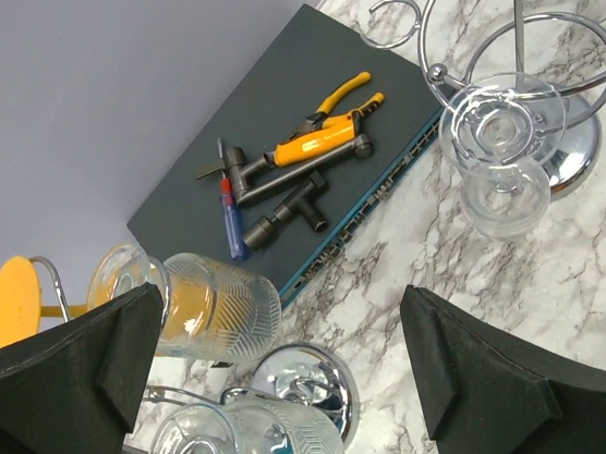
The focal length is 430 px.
Question: Please report the distance between the lens and point (169, 127). Answer in m. Round it. Reply in plain English.
Answer: From the lens, point (169, 127) is about 0.65 meters away.

Question: Please report the distance between the lens and point (352, 130). Answer in m. Round it. Reply in plain English.
Answer: From the lens, point (352, 130) is about 0.53 meters away.

Question: Please report the distance between the lens and point (566, 367). Answer in m. Round it. Reply in plain English.
Answer: From the lens, point (566, 367) is about 0.08 meters away.

